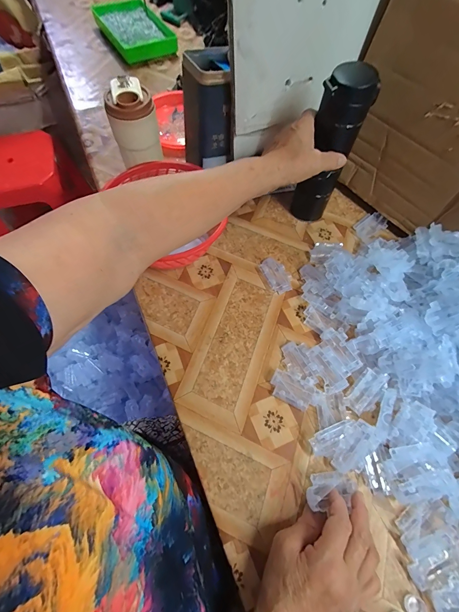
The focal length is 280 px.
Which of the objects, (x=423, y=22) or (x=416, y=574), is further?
(x=423, y=22)

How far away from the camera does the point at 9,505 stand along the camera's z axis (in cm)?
16.4

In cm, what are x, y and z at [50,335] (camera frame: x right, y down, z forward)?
(-13.8, 2.3, 21.6)

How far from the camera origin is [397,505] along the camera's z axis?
340mm

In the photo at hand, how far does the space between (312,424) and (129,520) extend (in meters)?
0.263

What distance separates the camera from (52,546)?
6.58 inches

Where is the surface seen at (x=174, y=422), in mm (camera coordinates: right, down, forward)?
(-108, 232, 550)

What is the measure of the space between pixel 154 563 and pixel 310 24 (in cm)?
61.9

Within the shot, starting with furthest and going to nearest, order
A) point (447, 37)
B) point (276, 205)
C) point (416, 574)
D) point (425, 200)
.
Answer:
point (276, 205) > point (425, 200) > point (447, 37) > point (416, 574)

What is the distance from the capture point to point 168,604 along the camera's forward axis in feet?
0.640

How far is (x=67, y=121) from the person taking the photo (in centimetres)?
109.2

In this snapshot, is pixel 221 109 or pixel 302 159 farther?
pixel 221 109

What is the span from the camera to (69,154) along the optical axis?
119.8 cm

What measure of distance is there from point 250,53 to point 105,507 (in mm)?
525

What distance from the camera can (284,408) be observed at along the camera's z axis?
390 mm

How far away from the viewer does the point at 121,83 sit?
445 millimetres

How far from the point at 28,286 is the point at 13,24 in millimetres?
1556

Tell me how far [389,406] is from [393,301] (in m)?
0.150

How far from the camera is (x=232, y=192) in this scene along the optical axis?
34.6cm

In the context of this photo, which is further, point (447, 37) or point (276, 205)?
point (276, 205)

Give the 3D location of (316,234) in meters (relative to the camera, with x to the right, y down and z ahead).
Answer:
(0.165, -0.133, 0.535)

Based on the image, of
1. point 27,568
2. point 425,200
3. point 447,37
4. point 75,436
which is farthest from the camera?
point 425,200

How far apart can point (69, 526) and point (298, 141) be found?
46.2cm
